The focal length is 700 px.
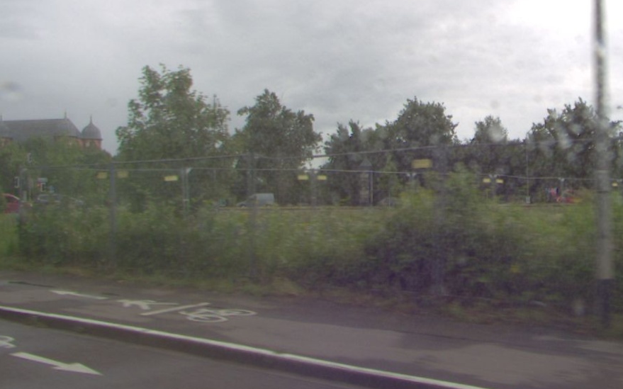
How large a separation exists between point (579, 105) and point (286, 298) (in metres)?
60.4

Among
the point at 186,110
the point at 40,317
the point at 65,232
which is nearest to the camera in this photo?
the point at 40,317

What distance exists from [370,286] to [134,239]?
5.35m

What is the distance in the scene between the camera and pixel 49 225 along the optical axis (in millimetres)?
15328

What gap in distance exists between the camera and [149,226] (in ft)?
42.5

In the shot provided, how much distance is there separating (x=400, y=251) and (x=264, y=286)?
2433 mm

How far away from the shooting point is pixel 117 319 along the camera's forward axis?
8690 mm

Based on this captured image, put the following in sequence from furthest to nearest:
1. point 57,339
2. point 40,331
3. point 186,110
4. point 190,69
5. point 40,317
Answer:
point 190,69, point 186,110, point 40,317, point 40,331, point 57,339

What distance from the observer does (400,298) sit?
8.72m

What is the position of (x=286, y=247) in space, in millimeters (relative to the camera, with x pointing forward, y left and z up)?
(11041, 350, -788)

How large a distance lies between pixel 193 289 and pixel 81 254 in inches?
167

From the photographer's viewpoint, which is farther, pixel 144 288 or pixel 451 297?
pixel 144 288

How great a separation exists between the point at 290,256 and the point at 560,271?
454 cm

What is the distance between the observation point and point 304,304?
9.32 metres

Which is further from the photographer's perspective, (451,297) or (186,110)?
(186,110)

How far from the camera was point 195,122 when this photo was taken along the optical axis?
76.2 feet

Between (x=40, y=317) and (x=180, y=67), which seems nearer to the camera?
(x=40, y=317)

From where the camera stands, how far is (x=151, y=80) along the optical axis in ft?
76.4

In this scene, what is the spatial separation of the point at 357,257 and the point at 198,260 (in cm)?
346

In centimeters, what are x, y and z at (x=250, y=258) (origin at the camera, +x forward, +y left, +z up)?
(1145, 93, -97)

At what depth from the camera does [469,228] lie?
849 cm

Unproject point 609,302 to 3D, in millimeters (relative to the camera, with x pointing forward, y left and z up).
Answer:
(6643, -3001, -1053)

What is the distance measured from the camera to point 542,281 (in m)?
7.63
